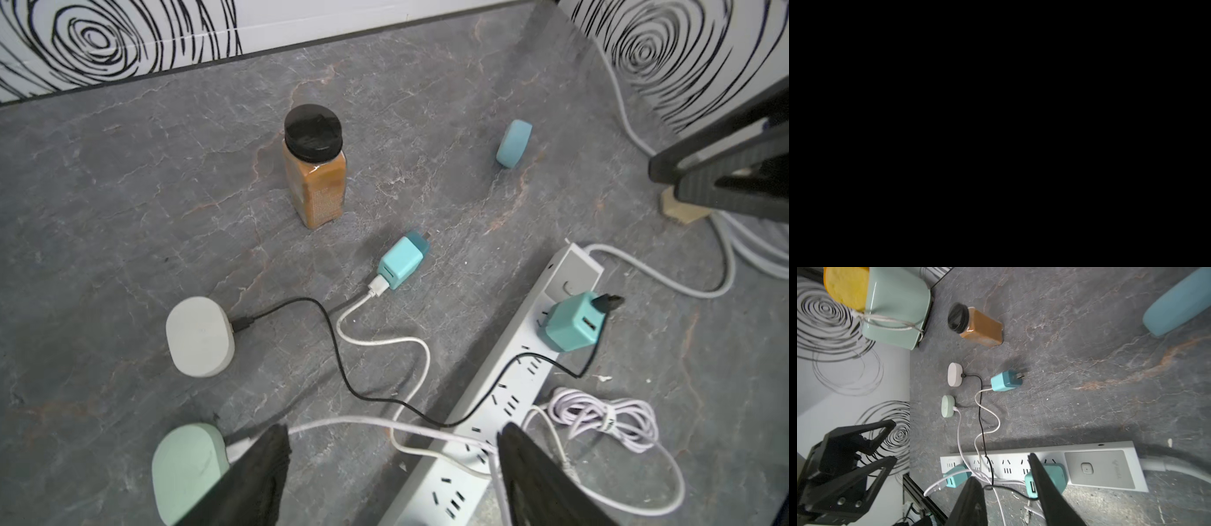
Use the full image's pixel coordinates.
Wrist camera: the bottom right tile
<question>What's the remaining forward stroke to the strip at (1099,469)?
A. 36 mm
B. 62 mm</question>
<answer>B. 62 mm</answer>
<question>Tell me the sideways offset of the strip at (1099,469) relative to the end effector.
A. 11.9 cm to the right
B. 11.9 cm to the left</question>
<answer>A. 11.9 cm to the right</answer>
